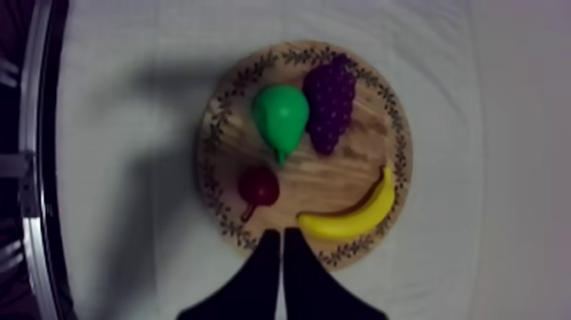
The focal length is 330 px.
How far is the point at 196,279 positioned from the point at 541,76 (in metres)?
0.601

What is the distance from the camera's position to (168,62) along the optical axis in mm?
362

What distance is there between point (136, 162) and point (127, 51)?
0.442 ft

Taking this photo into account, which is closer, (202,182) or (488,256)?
(202,182)

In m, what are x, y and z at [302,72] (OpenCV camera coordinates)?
(0.010, -0.114, 0.415)

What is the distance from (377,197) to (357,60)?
7.49 inches

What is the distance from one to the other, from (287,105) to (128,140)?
190 millimetres

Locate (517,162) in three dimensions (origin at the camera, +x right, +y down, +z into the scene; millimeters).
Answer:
(388, 2, 480)

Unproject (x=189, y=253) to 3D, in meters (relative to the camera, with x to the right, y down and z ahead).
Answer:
(-0.129, 0.111, 0.378)

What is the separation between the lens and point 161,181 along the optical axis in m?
0.364

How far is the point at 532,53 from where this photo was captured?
427 millimetres

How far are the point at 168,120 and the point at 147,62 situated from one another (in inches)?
2.99

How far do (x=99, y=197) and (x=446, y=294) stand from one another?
0.576 meters

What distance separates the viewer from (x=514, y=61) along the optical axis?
1.520 ft

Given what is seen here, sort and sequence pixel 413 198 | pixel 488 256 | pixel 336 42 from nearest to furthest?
pixel 336 42, pixel 413 198, pixel 488 256

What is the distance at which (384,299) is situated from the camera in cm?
47.7

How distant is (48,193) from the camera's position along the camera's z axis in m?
0.316

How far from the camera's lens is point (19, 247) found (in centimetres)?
29.8

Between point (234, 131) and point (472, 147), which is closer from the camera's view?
point (234, 131)

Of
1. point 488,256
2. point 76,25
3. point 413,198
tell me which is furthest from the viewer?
point 488,256

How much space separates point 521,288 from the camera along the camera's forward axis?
0.463 meters

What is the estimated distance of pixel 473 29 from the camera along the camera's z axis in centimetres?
52.9

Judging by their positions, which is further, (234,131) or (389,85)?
(389,85)
